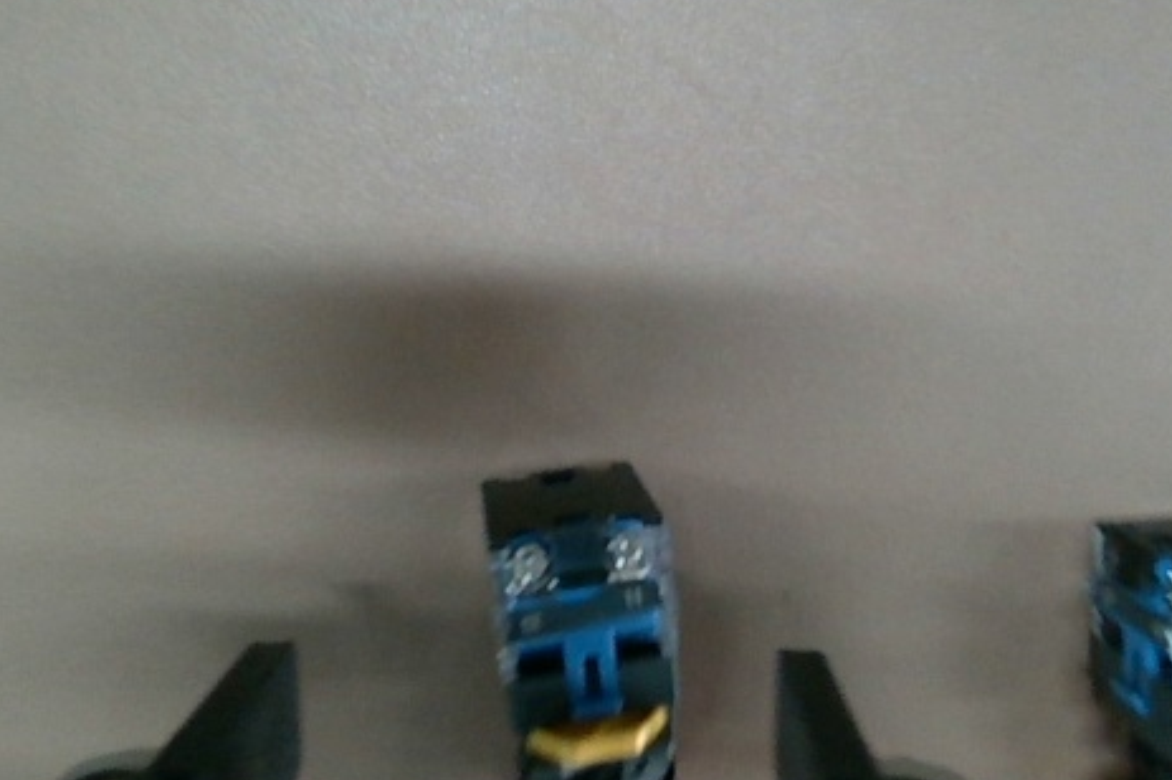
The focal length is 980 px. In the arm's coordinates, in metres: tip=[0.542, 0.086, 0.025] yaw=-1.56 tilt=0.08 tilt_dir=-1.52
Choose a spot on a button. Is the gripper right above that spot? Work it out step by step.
Button: pixel (583, 735)
Spot straight below the gripper: (544, 687)
Offset right in the picture ≈ 0.006 m
Offset up in the picture ≈ -0.008 m
Picture right, in the arm's axes = (cos(yaw), sin(yaw)) = (cos(-1.56), sin(-1.56)) = (0.011, -1.000)
Picture up, in the arm's axes = (-sin(yaw), cos(yaw)) = (1.000, 0.011)
Move = offset right × picture right + offset up × picture up = 0.006 × (0.011, -1.000) + (-0.008) × (1.000, 0.011) = (-0.008, -0.006) m
Target = tip + move = (0.542, 0.086) + (-0.008, -0.006) = (0.534, 0.080) m
Length of the move = √((-0.008)² + (-0.006)²) = 0.010 m
Lined up (within 0.02 m)? 0.010 < 0.02, so yes
